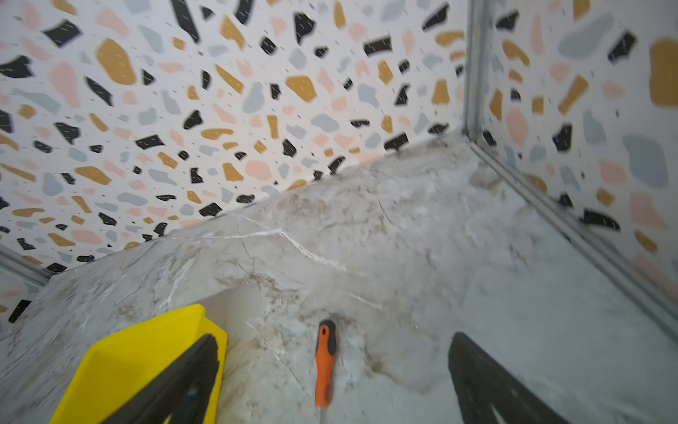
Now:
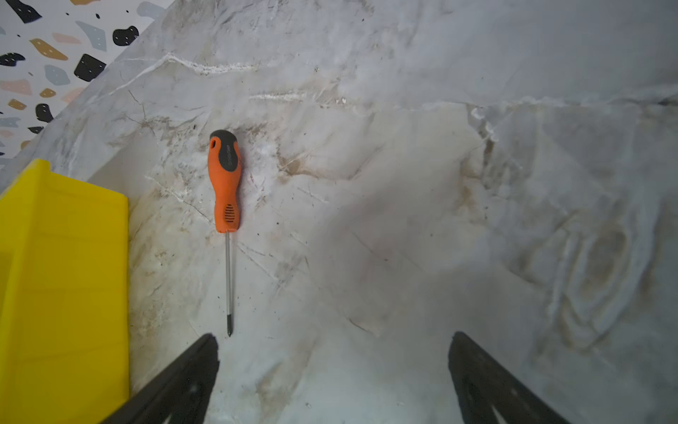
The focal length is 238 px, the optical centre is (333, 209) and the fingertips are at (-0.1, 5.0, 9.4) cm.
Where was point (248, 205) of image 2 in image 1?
[337, 386]
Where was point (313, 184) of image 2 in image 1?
[393, 387]
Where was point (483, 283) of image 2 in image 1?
out of view
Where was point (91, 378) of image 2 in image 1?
out of view
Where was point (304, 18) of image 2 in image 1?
[387, 251]
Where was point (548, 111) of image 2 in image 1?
[556, 395]
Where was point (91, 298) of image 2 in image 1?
out of view
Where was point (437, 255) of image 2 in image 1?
out of view
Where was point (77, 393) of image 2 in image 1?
out of view
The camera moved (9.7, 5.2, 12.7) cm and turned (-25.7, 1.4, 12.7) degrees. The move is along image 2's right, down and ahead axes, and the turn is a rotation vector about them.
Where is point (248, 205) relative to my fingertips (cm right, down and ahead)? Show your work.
Same point in image 1: (337, 386)
Lens distortion: small
Corrected for the turn = (337, 386) rotated by (25.7, -1.4, -12.7) degrees = (352, 252)
Shift in x = 352 - 248 = 104 px
Pixels from centre = 352 - 333 = 19 px
Depth = (focal length · move right - pixels from centre · move ahead) / shift = (238 · 9.7 - 19 · 12.7) / 104 = (2308.6 - 241.3) / 104 = 2067.3 / 104 = 19.9 cm
Right of the camera = (x - centre x) · depth / focal length = (248 - 333) · 19.9 / 238 = -7.1 cm
Down from the camera = (y - centre y) · depth / focal length = (205 - 209) · 19.9 / 238 = -0.3 cm
From the fingertips = (right, down, depth) - fingertips = (-7.1, -0.3, 19.9) - (-0.1, 5.0, 9.4) = (-7.0, -5.3, 10.5) cm
If I closed now, would that point be between the fingertips? no
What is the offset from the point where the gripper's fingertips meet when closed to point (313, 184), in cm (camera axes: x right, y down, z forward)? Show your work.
Same point in image 1: (393, 387)
Lens distortion: small
Corrected for the turn = (393, 387) rotated by (25.7, -1.4, -12.7) degrees = (397, 243)
Shift in x = 397 - 313 = 84 px
Pixels from centre = 397 - 333 = 64 px
Depth = (focal length · move right - pixels from centre · move ahead) / shift = (238 · 9.7 - 64 · 12.7) / 84 = (2308.6 - 812.8) / 84 = 1495.8 / 84 = 17.8 cm
Right of the camera = (x - centre x) · depth / focal length = (313 - 333) · 17.8 / 238 = -1.5 cm
Down from the camera = (y - centre y) · depth / focal length = (184 - 209) · 17.8 / 238 = -1.9 cm
From the fingertips = (right, down, depth) - fingertips = (-1.5, -1.9, 17.8) - (-0.1, 5.0, 9.4) = (-1.4, -6.9, 8.4) cm
If I closed now, would that point be between the fingertips? no
